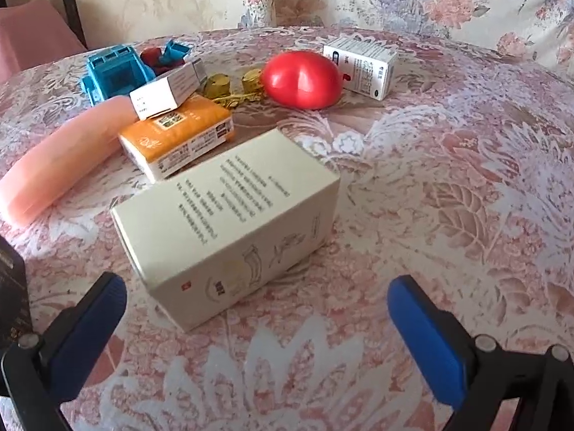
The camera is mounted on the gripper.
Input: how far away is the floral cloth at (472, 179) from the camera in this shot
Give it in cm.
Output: 19.1 centimeters.
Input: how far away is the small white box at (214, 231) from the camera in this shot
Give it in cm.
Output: 12.0 centimeters.
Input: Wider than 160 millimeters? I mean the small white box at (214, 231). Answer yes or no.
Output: No.
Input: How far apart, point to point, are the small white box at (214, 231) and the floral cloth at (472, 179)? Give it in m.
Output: 0.191 meters.
